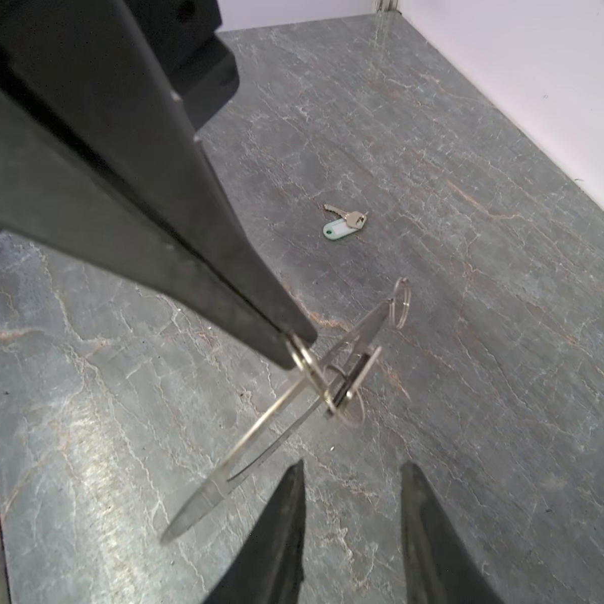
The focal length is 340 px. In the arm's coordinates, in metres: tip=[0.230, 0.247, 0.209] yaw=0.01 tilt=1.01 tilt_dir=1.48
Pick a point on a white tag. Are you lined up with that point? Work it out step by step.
White tag: pixel (340, 225)
Where the gripper would land if lowered straight down: (309, 499)
Error right in the picture ≈ 0.022 m
Error up in the picture ≈ 0.258 m
Picture right, in the arm's axes = (cos(yaw), sin(yaw)) = (cos(0.01), sin(0.01)) = (1.000, 0.010)
Picture up, in the arm's axes = (-sin(yaw), cos(yaw)) = (-0.010, 1.000)
Move = error right * picture right + error up * picture up = 0.022 * (1.000, 0.010) + 0.258 * (-0.010, 1.000) = (0.019, 0.258) m
Target = tip + move = (0.230, 0.247) + (0.019, 0.258) = (0.249, 0.505) m
Length of the move = sqrt(0.019^2 + 0.258^2) = 0.259 m
Lined up (within 0.02 m)? 0.259 >= 0.02, so no
